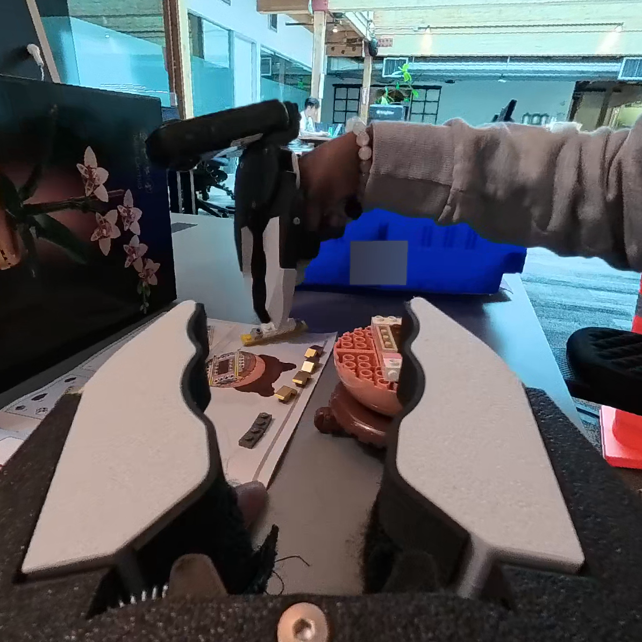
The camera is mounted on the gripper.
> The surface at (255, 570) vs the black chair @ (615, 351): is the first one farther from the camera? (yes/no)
no
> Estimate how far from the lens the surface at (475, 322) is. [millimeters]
444
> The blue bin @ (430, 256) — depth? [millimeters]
474
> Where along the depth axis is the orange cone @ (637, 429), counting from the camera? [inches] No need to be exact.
53
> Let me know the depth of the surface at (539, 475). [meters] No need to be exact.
0.07
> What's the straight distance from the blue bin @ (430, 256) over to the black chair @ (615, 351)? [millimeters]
195
